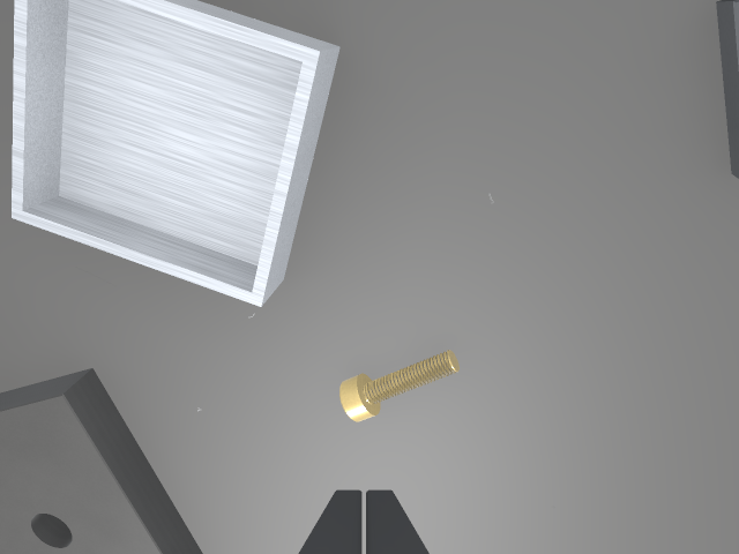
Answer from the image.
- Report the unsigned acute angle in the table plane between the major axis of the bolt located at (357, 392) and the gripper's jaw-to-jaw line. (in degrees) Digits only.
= 31
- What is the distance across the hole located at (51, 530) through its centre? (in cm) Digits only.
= 2
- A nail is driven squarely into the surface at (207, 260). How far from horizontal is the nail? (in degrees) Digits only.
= 0
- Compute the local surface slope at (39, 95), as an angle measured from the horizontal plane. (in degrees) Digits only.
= 90
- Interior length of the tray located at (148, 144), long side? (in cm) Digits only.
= 8
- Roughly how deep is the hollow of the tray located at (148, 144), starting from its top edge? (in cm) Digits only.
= 2
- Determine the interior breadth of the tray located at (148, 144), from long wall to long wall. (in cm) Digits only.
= 7
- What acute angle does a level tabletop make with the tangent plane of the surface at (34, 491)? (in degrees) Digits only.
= 0
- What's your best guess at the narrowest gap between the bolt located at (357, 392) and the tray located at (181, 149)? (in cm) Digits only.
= 4
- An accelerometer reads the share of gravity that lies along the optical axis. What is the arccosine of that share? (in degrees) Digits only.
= 26
